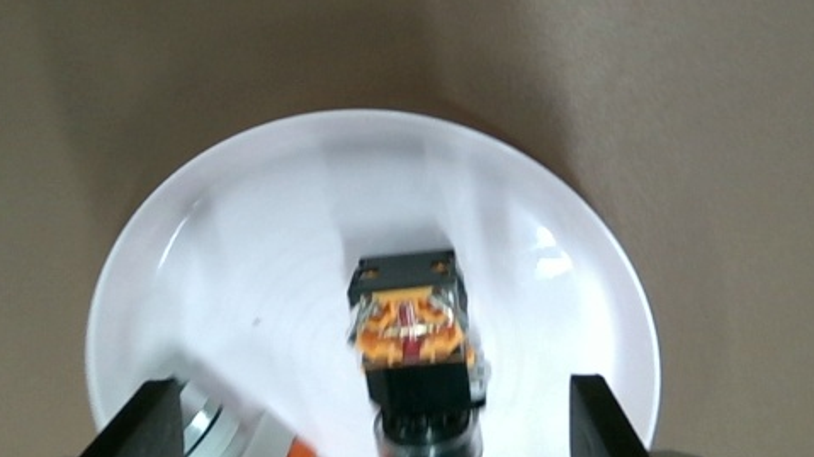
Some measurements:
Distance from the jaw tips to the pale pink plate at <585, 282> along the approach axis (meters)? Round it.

0.05 meters

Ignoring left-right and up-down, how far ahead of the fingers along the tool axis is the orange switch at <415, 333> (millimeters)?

30 millimeters

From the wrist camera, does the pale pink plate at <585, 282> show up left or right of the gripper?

right

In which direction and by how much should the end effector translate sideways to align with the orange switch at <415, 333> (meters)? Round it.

0.01 meters to the right

